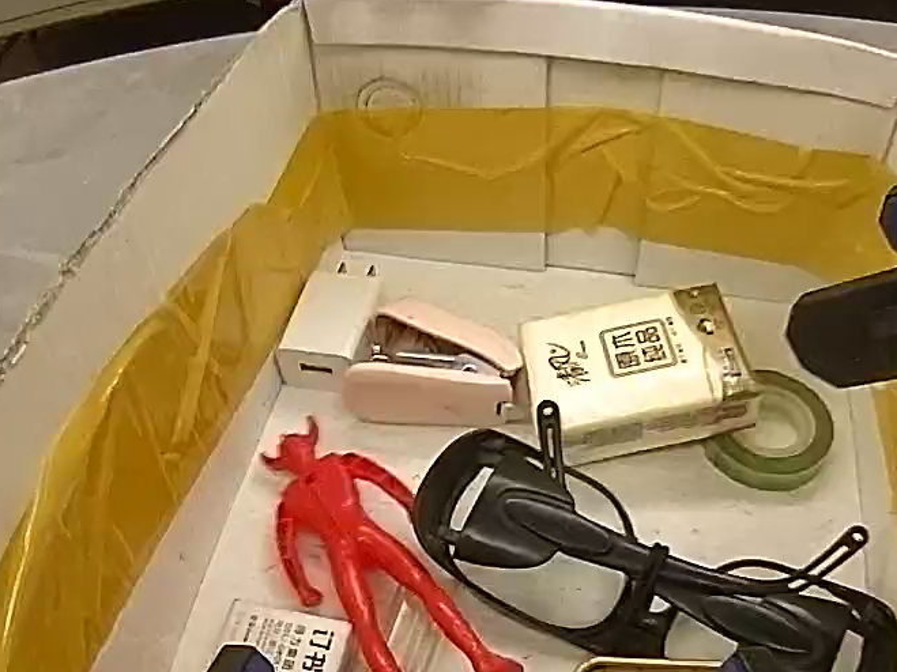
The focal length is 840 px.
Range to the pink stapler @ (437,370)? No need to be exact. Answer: 11 inches
